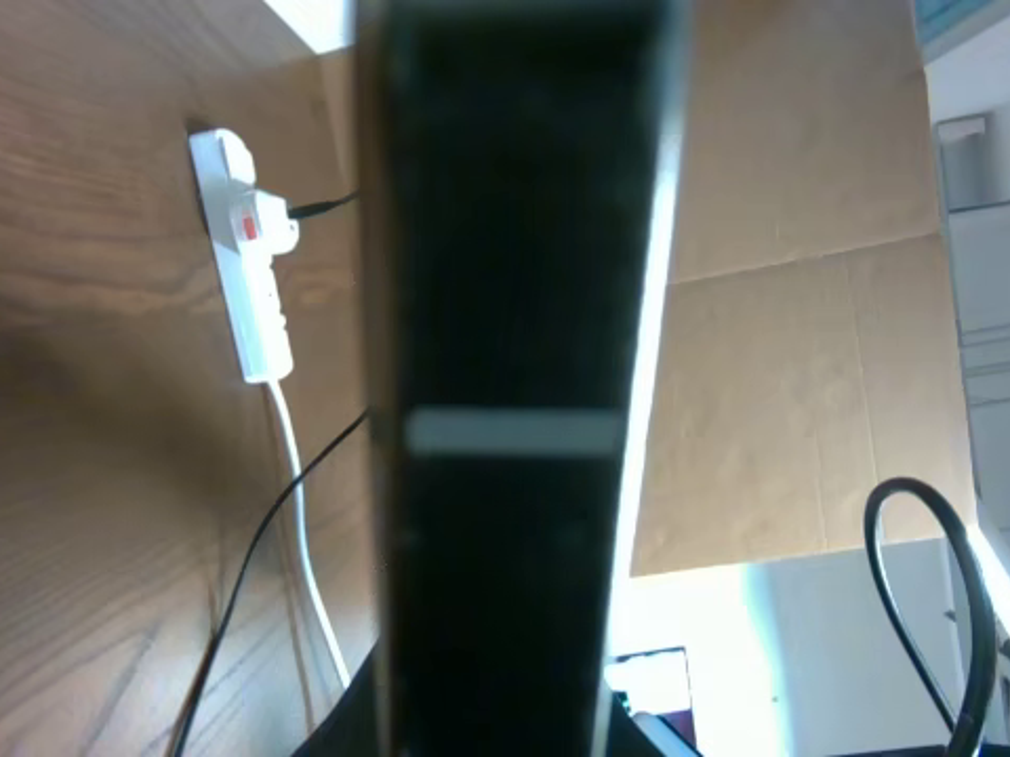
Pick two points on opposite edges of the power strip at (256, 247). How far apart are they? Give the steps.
Real size ≈ 20.2 cm
Endpoints: (230, 134), (287, 373)
Size in pixels = sqrt((287 - 230)^2 + (373 - 134)^2) = 246 px
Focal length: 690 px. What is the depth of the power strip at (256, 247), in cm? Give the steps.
Depth = focal length * real size / size in pixels = 690 * 20.2 / 246 = 56.7 cm
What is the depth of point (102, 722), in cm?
34.1
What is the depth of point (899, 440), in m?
0.90
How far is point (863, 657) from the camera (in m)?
2.96
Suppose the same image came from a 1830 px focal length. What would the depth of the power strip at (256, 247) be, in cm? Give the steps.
Depth = focal length * real size / size in pixels = 1830 * 20.2 / 246 = 150.3 cm
